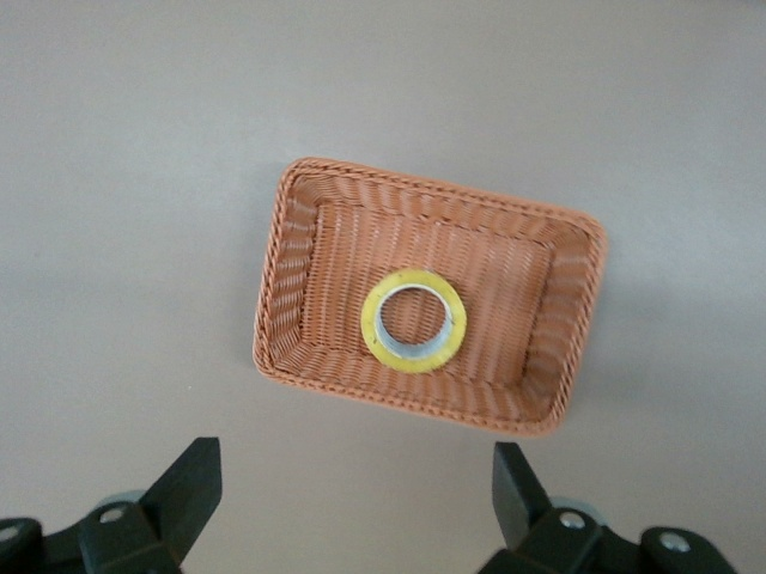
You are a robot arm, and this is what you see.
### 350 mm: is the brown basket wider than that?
No.

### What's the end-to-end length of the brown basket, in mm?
344 mm.

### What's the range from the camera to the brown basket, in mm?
532 mm.

